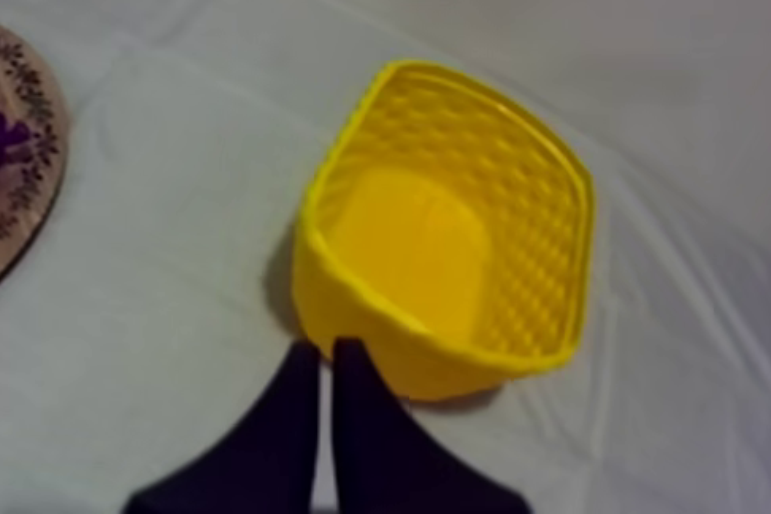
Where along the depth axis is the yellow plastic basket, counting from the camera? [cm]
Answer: Around 48.4 cm.
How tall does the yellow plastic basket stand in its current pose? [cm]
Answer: Around 10.6 cm.
